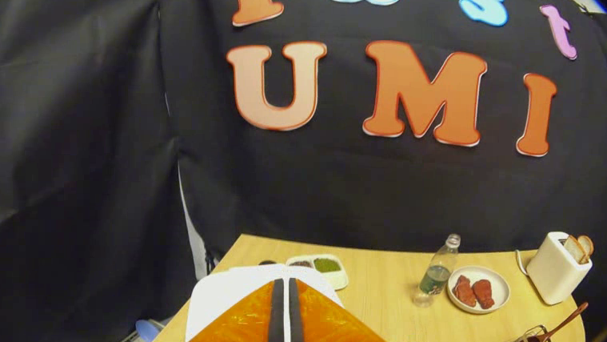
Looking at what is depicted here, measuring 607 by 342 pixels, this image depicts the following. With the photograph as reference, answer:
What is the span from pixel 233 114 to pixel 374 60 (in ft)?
1.72

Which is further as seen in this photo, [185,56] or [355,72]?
[185,56]

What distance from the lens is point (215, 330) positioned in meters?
0.08

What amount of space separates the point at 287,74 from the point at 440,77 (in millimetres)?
444

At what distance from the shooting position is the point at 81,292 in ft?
1.48

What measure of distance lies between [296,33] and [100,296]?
1.14 m

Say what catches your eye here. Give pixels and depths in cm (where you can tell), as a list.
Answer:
- wooden table (385,318): 45.9 cm
- white toaster (557,267)
- white rice cooker (217,296): 37.6 cm
- divided dish (322,267)
- water bottle (437,271)
- wooden spoon (565,324)

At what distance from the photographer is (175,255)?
3.300 ft

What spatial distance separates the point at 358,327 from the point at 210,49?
0.99 m

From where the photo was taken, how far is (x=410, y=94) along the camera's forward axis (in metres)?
0.61

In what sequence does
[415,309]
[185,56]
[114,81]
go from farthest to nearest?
1. [185,56]
2. [114,81]
3. [415,309]

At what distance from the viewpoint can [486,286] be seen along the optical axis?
0.48 metres

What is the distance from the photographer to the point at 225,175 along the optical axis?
3.273 feet

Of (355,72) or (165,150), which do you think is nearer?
(355,72)

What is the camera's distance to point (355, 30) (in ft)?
1.99

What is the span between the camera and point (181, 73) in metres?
0.83

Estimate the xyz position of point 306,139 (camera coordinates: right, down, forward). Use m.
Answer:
(0.011, -0.109, 0.780)

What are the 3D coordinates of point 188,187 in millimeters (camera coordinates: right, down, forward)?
(-501, 77, 1030)
